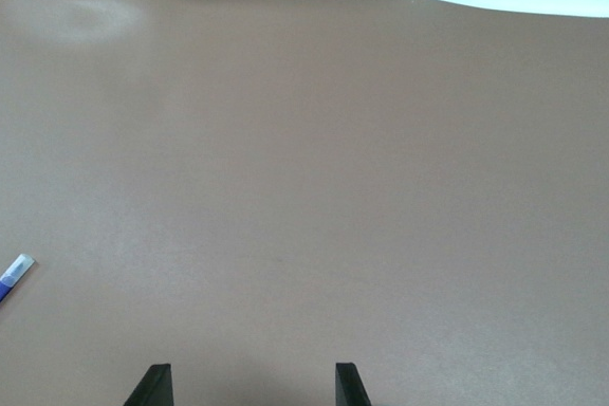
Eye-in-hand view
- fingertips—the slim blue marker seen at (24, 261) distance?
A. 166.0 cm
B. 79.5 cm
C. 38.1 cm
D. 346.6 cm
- C
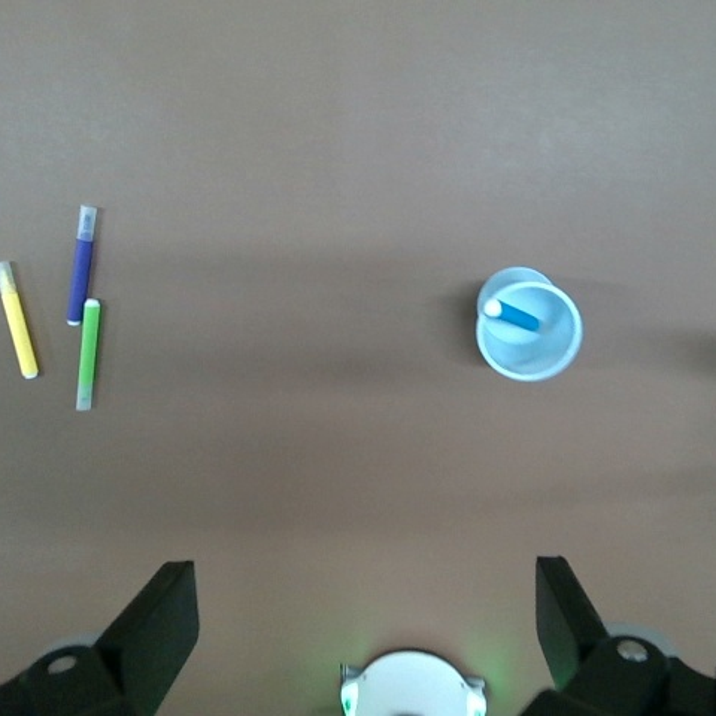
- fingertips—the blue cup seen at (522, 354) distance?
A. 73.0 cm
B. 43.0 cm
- B
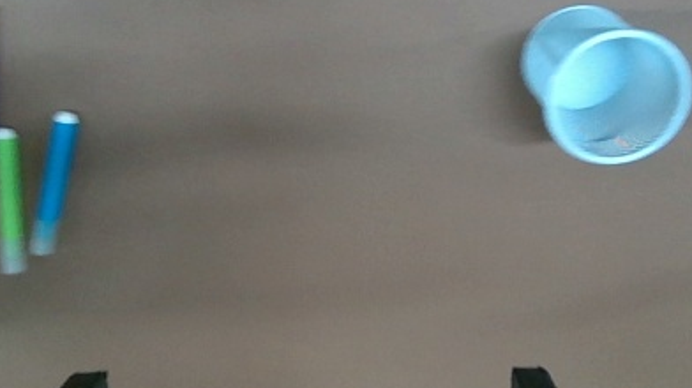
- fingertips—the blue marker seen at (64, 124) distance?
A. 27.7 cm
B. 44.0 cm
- B
